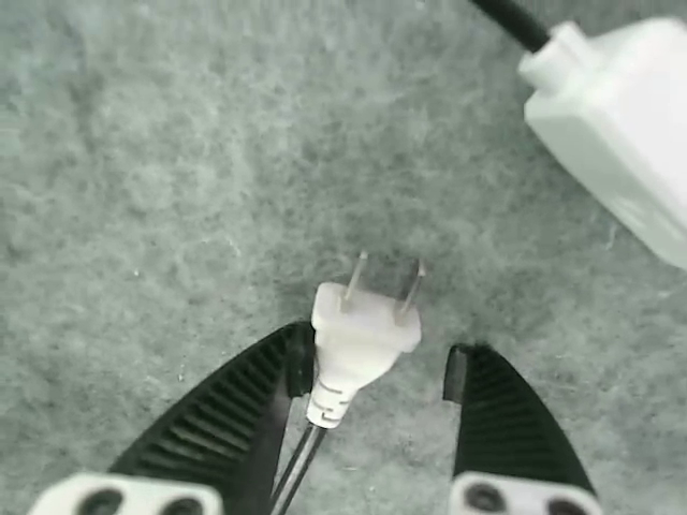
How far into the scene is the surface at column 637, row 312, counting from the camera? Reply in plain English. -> The surface at column 637, row 312 is at a depth of 11.2 centimeters.
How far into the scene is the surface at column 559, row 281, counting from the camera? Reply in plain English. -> The surface at column 559, row 281 is at a depth of 11.0 centimeters.
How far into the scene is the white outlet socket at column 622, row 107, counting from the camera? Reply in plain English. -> The white outlet socket at column 622, row 107 is at a depth of 7.1 centimeters.
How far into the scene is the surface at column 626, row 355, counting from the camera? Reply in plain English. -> The surface at column 626, row 355 is at a depth of 11.7 centimeters.
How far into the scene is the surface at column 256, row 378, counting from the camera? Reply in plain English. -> The surface at column 256, row 378 is at a depth of 10.2 centimeters.
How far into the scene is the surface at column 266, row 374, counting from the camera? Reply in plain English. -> The surface at column 266, row 374 is at a depth of 10.4 centimeters.
